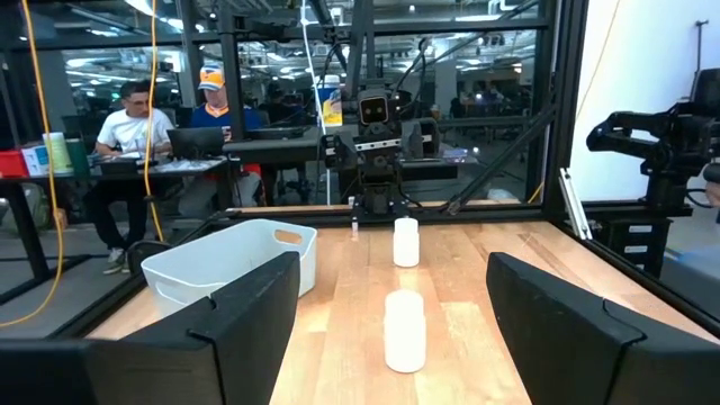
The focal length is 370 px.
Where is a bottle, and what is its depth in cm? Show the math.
Position in the image: (406, 333)
Opposite edges: (405, 289), (405, 372)
Span in the image = 372 - 289 = 83 px
Actual span ~ 7.8 cm
Distance from the camera = focal length * actual span / span in the image = 370 * 7.8 / 83 = 34.8 cm
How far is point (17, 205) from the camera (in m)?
2.378
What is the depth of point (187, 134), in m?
2.237
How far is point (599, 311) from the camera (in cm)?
7.1
